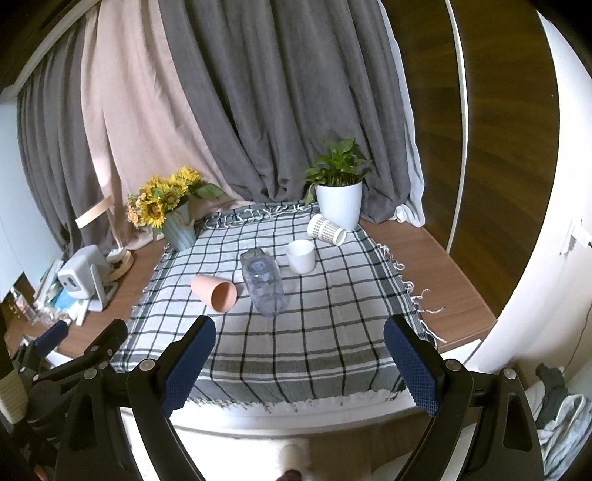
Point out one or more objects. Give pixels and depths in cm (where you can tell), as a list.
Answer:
- pink cup [214,292]
- patterned white cup [326,229]: 62.1 cm
- white plant pot [338,207]: 62.9 cm
- clear bluish cup [264,282]

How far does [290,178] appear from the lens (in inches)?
29.02

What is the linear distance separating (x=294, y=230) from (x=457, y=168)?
1.709 ft

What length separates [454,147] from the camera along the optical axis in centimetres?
40.9

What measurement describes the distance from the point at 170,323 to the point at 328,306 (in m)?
0.38

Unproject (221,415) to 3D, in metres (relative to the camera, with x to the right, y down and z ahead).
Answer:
(-0.224, 0.465, 0.509)

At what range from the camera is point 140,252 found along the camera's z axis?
2.672ft

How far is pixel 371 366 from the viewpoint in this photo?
34.2cm

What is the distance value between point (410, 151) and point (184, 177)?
0.72 m

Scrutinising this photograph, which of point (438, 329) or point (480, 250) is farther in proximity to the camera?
point (480, 250)

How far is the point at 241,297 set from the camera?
1.701 feet

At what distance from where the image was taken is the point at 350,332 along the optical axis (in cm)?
40.2

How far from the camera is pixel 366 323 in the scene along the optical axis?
412 millimetres

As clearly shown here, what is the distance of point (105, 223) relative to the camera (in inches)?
32.21

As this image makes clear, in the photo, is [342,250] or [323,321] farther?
[342,250]

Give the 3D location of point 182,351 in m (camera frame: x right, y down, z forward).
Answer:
(-0.048, 0.040, 0.078)

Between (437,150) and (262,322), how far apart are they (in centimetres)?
61.2

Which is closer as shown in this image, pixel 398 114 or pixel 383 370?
pixel 383 370
